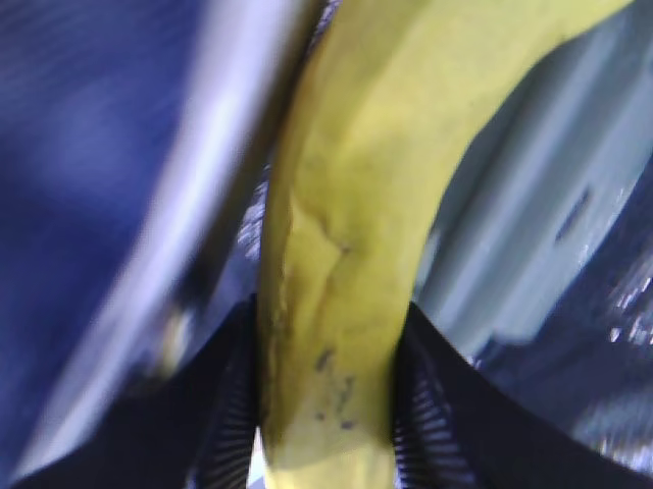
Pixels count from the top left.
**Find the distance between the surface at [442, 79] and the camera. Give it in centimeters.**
8.0 cm

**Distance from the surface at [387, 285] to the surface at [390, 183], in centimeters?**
1.8 cm

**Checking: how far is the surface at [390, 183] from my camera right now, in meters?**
0.083 m

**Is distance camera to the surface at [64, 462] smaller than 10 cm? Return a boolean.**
True

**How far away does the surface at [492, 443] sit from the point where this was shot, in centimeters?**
6.5 cm

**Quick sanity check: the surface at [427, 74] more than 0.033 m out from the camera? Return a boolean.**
True

